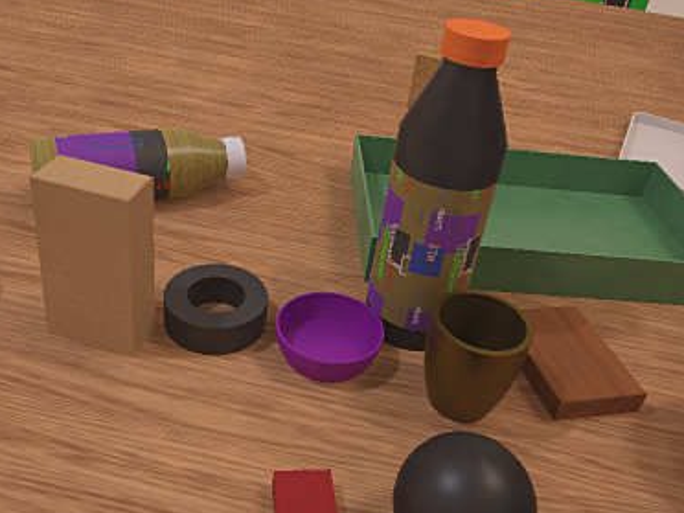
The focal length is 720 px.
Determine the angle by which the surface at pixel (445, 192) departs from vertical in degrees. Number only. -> 0
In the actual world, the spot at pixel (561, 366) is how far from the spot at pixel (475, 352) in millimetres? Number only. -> 84
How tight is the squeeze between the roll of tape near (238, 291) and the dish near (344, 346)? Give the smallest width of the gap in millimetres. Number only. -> 8
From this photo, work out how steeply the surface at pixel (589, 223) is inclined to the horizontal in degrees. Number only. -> 0
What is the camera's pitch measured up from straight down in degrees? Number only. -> 56
